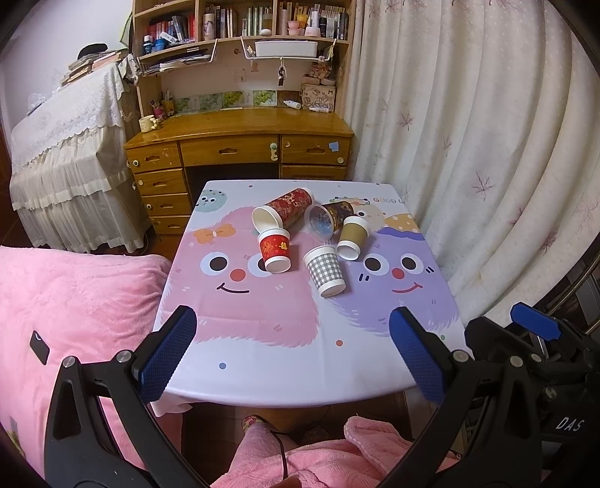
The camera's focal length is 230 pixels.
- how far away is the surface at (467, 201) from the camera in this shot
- Its depth is about 0.498 m.
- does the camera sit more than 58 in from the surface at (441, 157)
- nope
